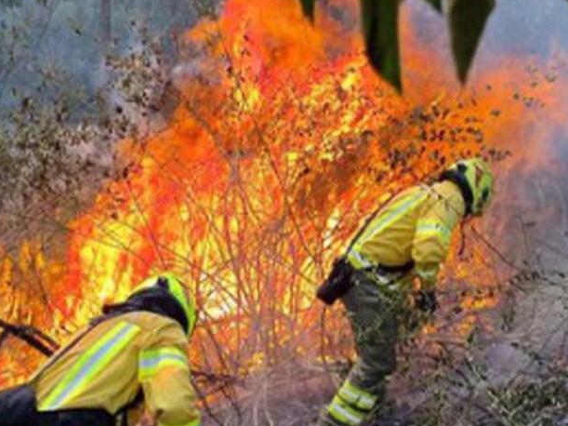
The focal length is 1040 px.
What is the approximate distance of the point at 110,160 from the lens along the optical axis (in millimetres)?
7711

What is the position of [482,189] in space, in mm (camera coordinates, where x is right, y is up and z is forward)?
(1120, 134, 5900)

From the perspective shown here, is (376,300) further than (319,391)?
No

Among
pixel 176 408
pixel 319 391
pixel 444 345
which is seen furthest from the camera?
pixel 319 391

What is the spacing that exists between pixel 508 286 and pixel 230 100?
2.33 meters

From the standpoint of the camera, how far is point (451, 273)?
23.5ft

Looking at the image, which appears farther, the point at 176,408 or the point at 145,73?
the point at 145,73

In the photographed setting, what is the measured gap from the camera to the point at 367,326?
5.72m

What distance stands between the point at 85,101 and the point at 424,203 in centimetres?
300

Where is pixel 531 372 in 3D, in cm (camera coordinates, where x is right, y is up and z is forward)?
(122, -79, 514)

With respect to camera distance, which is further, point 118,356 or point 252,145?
point 252,145

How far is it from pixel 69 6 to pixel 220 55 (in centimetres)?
1210

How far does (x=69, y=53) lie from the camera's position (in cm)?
1843

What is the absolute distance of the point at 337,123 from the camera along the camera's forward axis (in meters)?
7.10

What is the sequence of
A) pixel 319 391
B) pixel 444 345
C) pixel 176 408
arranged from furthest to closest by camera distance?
pixel 319 391 > pixel 444 345 > pixel 176 408

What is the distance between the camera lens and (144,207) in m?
7.70

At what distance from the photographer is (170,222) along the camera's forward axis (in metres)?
7.55

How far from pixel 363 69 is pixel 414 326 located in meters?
2.57

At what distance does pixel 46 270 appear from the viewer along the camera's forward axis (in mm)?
7527

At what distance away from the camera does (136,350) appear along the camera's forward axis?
14.1 feet

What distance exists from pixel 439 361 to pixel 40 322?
135 inches

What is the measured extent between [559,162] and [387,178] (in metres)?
3.29

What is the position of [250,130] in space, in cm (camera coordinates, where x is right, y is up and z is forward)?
(-22, 55, 698)
